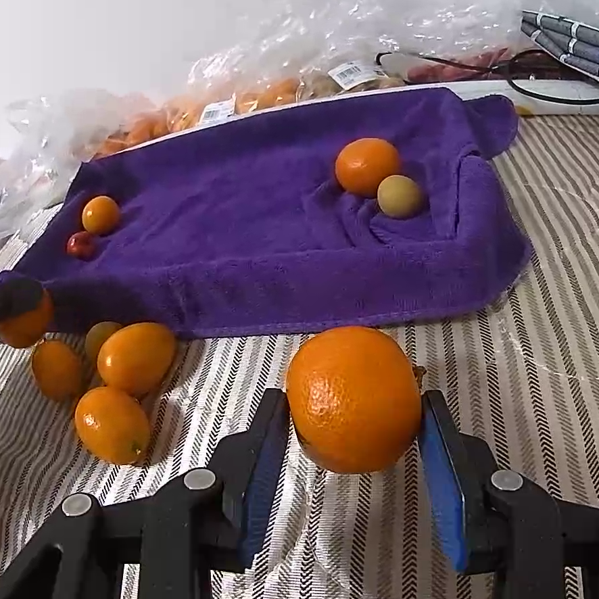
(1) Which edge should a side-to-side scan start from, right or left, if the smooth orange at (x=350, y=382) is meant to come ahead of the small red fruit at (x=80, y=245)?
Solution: right
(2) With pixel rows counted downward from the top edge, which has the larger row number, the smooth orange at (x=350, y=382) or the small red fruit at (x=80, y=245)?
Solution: the smooth orange
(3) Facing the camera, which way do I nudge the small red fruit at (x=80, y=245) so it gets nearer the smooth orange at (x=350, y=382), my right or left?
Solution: left
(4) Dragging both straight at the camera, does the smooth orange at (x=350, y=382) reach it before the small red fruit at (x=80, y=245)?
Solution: yes
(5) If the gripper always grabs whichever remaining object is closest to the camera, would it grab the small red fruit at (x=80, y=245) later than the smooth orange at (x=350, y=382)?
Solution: yes
